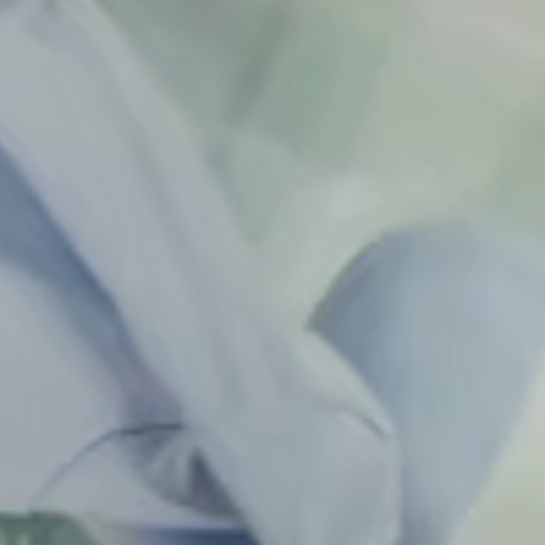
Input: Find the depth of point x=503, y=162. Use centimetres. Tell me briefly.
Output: Along the camera's viewing axis, point x=503, y=162 is 36.6 cm out.
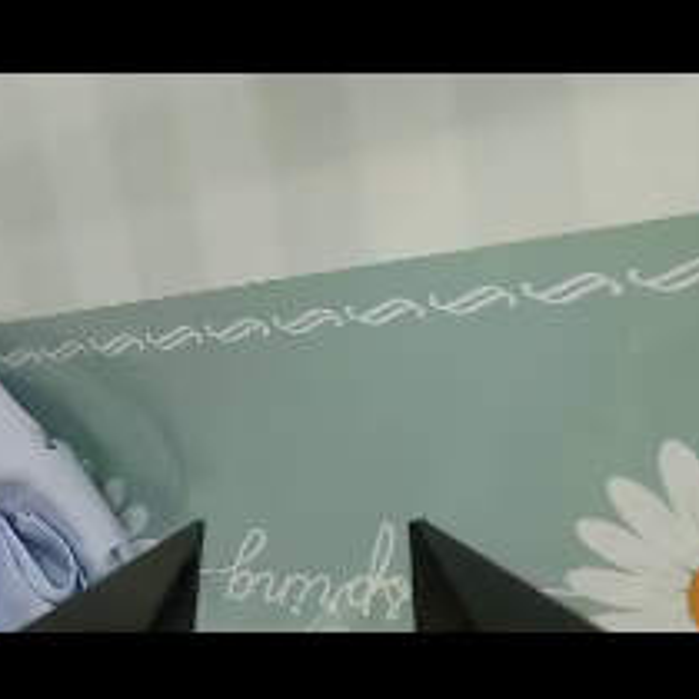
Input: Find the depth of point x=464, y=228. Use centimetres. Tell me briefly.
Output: Along the camera's viewing axis, point x=464, y=228 is 28.5 cm out.
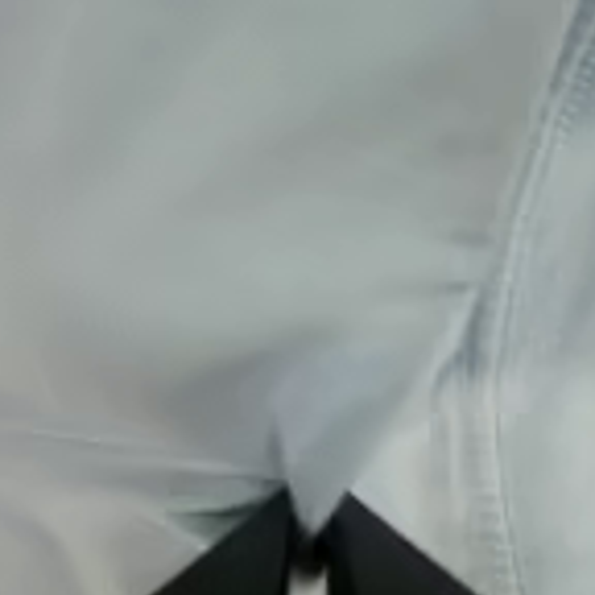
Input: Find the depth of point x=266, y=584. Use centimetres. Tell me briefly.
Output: Along the camera's viewing axis, point x=266, y=584 is 14.5 cm out.
